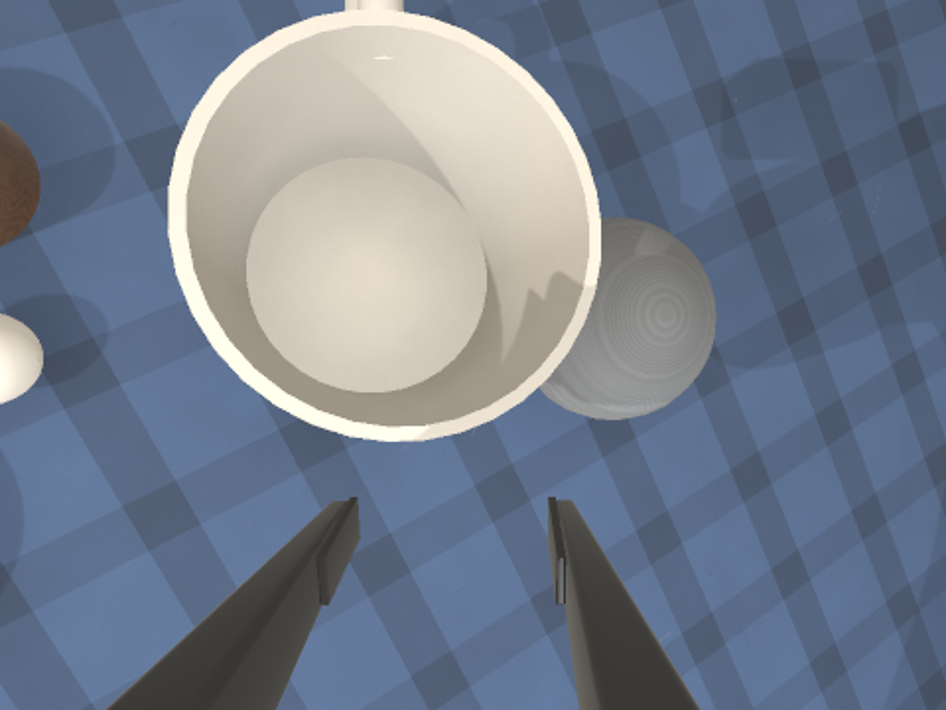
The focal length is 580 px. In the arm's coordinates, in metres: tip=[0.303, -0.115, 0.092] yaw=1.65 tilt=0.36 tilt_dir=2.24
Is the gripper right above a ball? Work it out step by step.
Ball: pixel (637, 326)
Spot straight below the gripper: (390, 433)
Gap right in the picture ≈ 0.061 m
Gap up in the picture ≈ 0.036 m
Picture right, in the arm's axes = (cos(yaw), sin(yaw)) = (cos(1.65), sin(1.65)) = (-0.079, 0.997)
Picture up, in the arm's axes = (-sin(yaw), cos(yaw)) = (-0.997, -0.079)
Move = gap right × picture right + gap up × picture up = 0.061 × (-0.079, 0.997) + 0.036 × (-0.997, -0.079) = (-0.041, 0.058) m
New position = tip + move = (0.303, -0.115) + (-0.041, 0.058) = (0.262, -0.057) m
Length of the move = √((-0.041)² + 0.058²) = 0.071 m
Lined up (within 0.02 m)? 0.071 ≥ 0.02, so no
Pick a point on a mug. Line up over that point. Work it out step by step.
Mug: pixel (385, 223)
Spot straight below the gripper: (390, 433)
Gap right in the picture ≈ -0.002 m
Gap up in the picture ≈ 0.073 m
Picture right, in the arm's axes = (cos(yaw), sin(yaw)) = (cos(1.65), sin(1.65)) = (-0.079, 0.997)
Picture up, in the arm's axes = (-sin(yaw), cos(yaw)) = (-0.997, -0.079)
Move = gap right × picture right + gap up × picture up = -0.002 × (-0.079, 0.997) + 0.073 × (-0.997, -0.079) = (-0.073, -0.008) m
New position = tip + move = (0.303, -0.115) + (-0.073, -0.008) = (0.230, -0.123) m
Length of the move = √((-0.073)² + (-0.008)²) = 0.073 m
Lined up already (within 0.02 m)? 0.073 ≥ 0.02, so no
